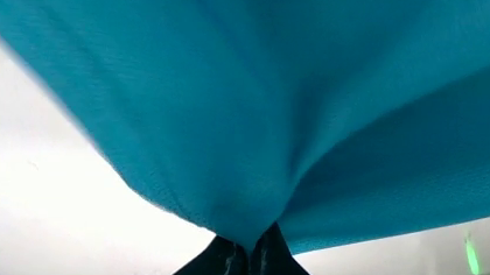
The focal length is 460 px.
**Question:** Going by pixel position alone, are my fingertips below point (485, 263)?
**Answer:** No.

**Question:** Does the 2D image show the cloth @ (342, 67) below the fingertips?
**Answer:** No.

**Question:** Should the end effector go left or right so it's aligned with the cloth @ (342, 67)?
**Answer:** Right.

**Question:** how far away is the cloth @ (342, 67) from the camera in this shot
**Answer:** Approx. 0.121 meters.

